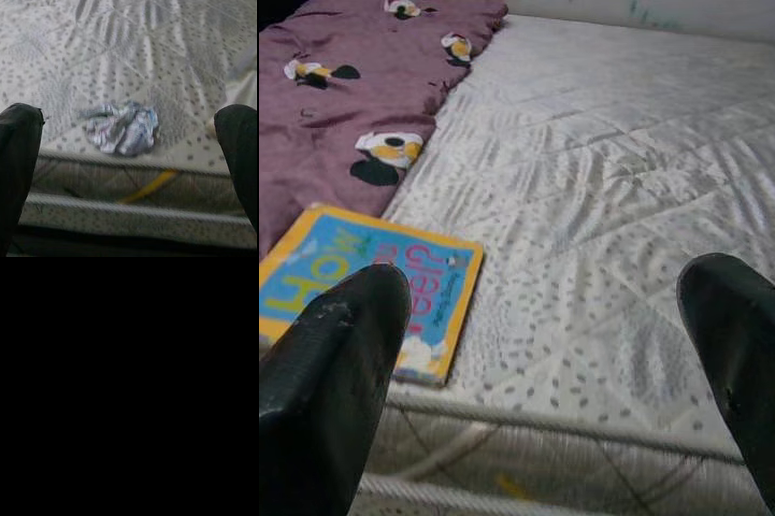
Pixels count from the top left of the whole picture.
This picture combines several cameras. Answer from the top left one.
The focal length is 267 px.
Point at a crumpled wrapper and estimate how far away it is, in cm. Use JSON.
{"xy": [119, 129], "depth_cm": 32.9}
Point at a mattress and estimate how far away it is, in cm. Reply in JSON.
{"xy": [117, 27], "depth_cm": 51.0}
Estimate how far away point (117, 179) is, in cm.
32.7
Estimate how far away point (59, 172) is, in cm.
32.7
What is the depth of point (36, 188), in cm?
33.9
